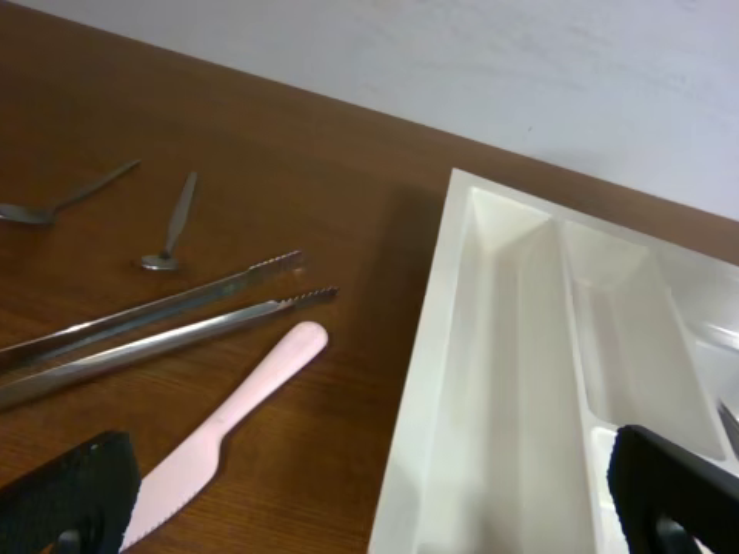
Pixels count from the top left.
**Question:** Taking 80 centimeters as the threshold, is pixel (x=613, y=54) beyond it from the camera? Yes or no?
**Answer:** No

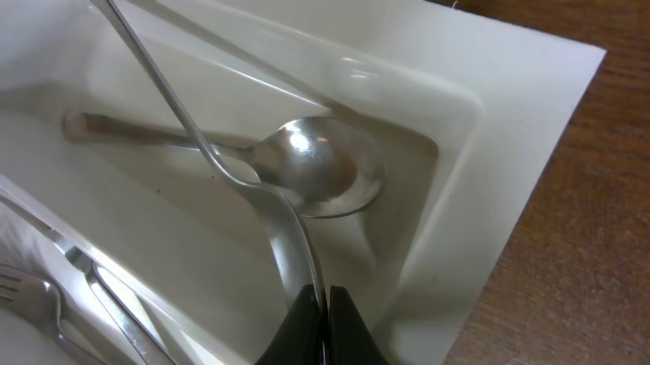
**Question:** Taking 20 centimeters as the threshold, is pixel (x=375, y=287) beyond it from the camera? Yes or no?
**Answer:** No

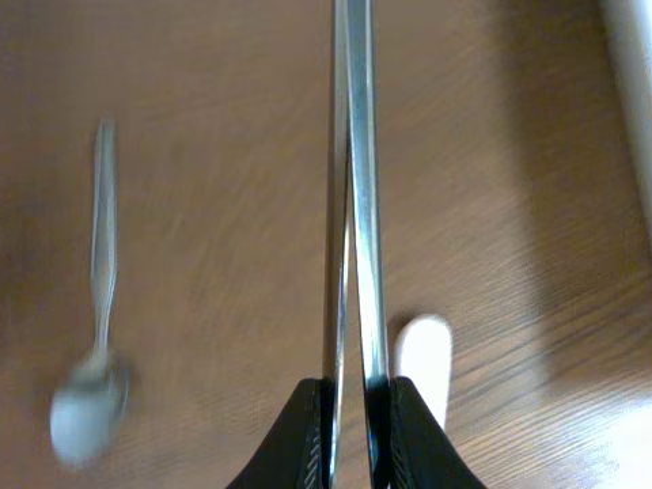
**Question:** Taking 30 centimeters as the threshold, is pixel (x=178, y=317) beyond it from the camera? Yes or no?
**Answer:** No

